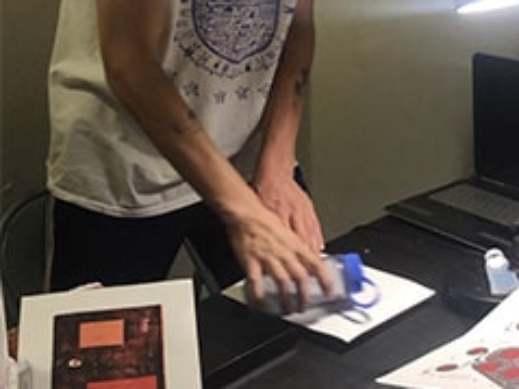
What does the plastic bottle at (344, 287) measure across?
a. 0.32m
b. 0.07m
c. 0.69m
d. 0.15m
b
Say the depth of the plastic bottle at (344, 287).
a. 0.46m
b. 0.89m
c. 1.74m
c
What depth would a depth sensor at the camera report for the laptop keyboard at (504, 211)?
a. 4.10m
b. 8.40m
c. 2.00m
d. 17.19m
c
